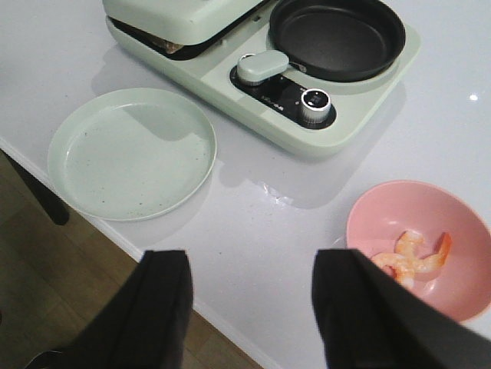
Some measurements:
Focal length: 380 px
Planning a pinch grasp: is the plate located at (132, 154) narrower than the 8 cm finger gap?
A) No
B) Yes
-> A
Need depth of the pink bowl located at (396, 207) from the camera.
A) 91.6 cm
B) 38.3 cm
C) 59.3 cm
-> B
Ranking the plate located at (132, 154) and the shrimp located at (403, 268) by distance from the camera, which comes out farther?
A) the plate
B) the shrimp
-> A
